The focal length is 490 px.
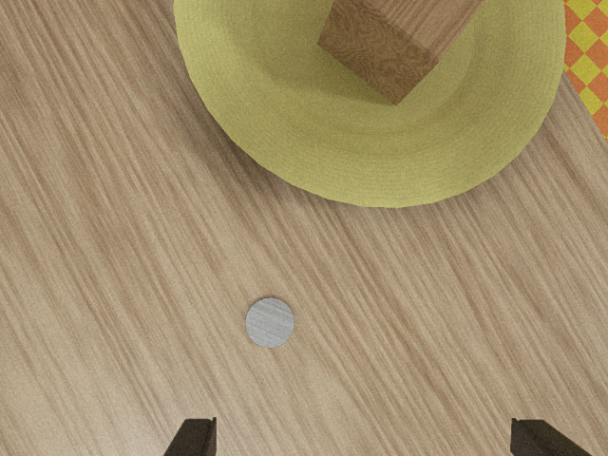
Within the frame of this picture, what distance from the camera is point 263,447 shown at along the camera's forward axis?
0.213 metres

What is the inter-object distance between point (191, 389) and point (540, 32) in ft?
0.773

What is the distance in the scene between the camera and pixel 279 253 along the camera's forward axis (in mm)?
225

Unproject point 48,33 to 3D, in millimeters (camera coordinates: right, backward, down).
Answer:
(-117, -218, -89)

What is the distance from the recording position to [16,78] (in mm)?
214

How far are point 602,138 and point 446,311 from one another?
124mm

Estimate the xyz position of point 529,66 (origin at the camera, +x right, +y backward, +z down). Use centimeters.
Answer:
(10.9, -24.3, -7.8)

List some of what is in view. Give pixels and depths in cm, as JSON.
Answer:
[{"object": "block", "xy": [394, 39], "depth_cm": 19.6}, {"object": "plate", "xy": [355, 124], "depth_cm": 23.4}, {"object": "coin", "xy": [269, 322], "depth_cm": 21.8}]

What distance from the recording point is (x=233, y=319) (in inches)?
8.57

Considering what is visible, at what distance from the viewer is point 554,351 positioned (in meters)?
0.242

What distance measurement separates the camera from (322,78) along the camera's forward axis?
234 mm

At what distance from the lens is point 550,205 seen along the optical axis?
0.251 meters

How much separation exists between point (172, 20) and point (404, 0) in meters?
0.108

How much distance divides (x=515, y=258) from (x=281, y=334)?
0.394 feet

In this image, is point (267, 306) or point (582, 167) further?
point (582, 167)

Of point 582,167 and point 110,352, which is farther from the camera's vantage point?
point 582,167

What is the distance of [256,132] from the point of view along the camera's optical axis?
0.705 feet
